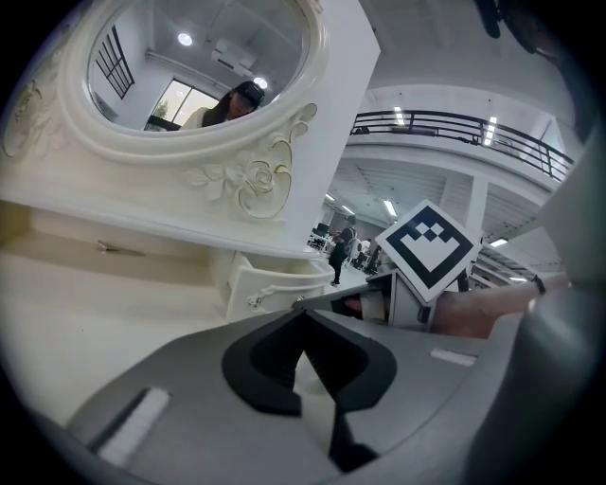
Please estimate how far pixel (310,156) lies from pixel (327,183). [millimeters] 128 millimeters or so.
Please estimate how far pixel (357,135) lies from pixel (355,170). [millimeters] 1093 millimeters or so.
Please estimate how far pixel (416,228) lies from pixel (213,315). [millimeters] 234 millimeters or so.
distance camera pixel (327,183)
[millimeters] Roughly 473 millimeters from the viewpoint.
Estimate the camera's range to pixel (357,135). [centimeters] Maybe 238.6 centimeters.
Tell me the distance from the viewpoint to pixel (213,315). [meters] Approximately 0.151 meters.
